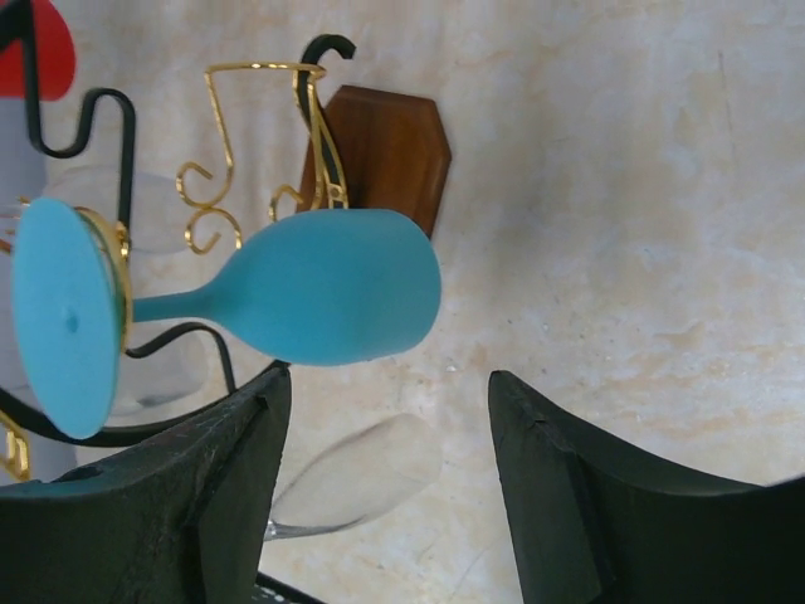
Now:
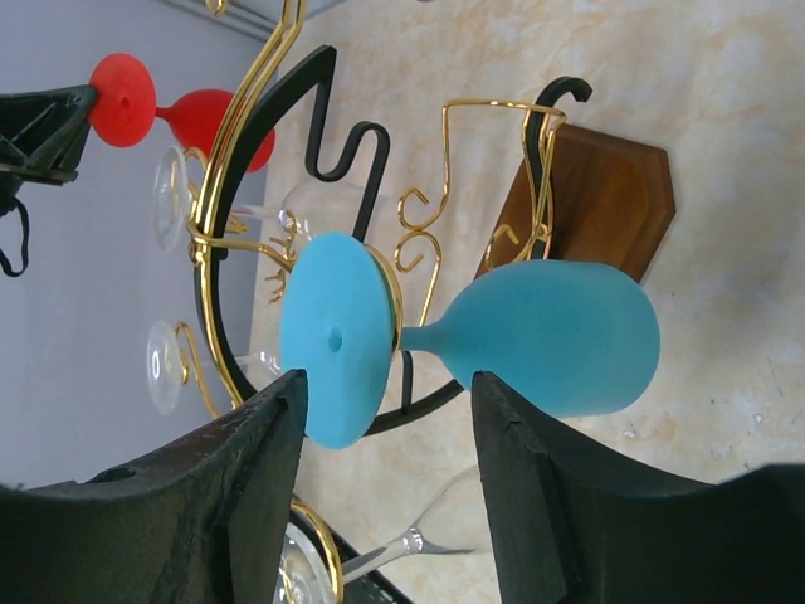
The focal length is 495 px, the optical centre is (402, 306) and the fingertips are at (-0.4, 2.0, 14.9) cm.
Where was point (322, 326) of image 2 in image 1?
[55, 309]
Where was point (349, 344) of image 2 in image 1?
[85, 322]
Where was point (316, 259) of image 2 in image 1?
[32, 237]
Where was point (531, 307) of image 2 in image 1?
[300, 256]
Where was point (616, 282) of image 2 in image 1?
[393, 223]
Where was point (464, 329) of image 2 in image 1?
[232, 289]
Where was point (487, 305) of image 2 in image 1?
[255, 262]
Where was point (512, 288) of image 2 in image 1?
[280, 242]
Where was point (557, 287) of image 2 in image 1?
[328, 235]
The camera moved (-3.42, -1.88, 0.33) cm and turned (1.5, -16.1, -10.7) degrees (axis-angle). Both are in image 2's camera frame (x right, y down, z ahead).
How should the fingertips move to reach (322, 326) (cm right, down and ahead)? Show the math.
In image 1: (55, 309)
Lens distortion: small
Corrected for the turn = (55, 309) rotated by (-1.5, 16.1, 10.7) degrees = (235, 277)
Disparity in x = 235 − 322 = -87 px
Pixels from centre = 235 − 402 = -167 px
Depth = (focal length × move right − pixels from centre × move ahead) ÷ disparity = (495 × (-3.42) − (-167) × 0.33) ÷ (-87) = (-1692.9 − (-55.11)) ÷ (-87) = -1637.79 ÷ (-87) = 18.8 cm
Right of the camera = (x − centre x) × depth ÷ focal length = (322 − 402) × 18.8 ÷ 495 = -3.0 cm
Down from the camera = (y − centre y) × depth ÷ focal length = (326 − 306) × 18.8 ÷ 495 = 0.8 cm
From the fingertips = (right, down, depth) − fingertips = (-3.0, 0.8, 18.8) − (-0.4, 2.0, 14.9) = (-2.6, -1.2, 3.9) cm
Between the fingers? no
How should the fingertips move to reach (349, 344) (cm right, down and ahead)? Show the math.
In image 1: (85, 322)
Lens distortion: small
Corrected for the turn = (85, 322) rotated by (-1.5, 16.1, 10.7) degrees = (255, 292)
Disparity in x = 255 − 349 = -94 px
Pixels from centre = 255 − 402 = -147 px
Depth = (focal length × move right − pixels from centre × move ahead) ÷ disparity = (495 × (-3.42) − (-147) × 0.33) ÷ (-94) = (-1692.9 − (-48.51)) ÷ (-94) = -1644.39 ÷ (-94) = 17.5 cm
Right of the camera = (x − centre x) × depth ÷ focal length = (349 − 402) × 17.5 ÷ 495 = -1.9 cm
Down from the camera = (y − centre y) × depth ÷ focal length = (344 − 306) × 17.5 ÷ 495 = 1.3 cm
From the fingertips = (right, down, depth) − fingertips = (-1.9, 1.3, 17.5) − (-0.4, 2.0, 14.9) = (-1.5, -0.7, 2.6) cm
Between the fingers? no
